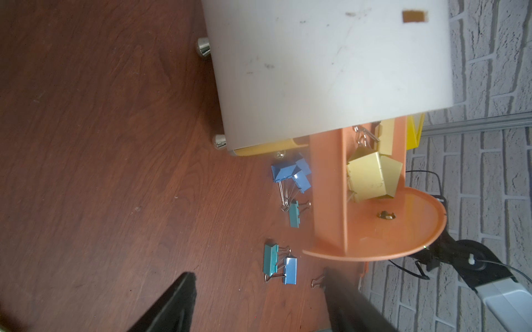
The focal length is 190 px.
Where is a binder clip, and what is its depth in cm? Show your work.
Pixel: (272, 249)
Endpoints: (276, 272), (278, 244)
Span in the image = sqrt((278 - 276)^2 + (272 - 244)^2) = 28 px
Actual span ≈ 5.2 cm
Distance from the camera = focal length * actual span / span in the image = 190 * 5.2 / 28 = 35.3 cm
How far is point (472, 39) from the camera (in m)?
0.452
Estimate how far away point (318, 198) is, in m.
0.157
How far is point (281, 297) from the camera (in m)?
0.393
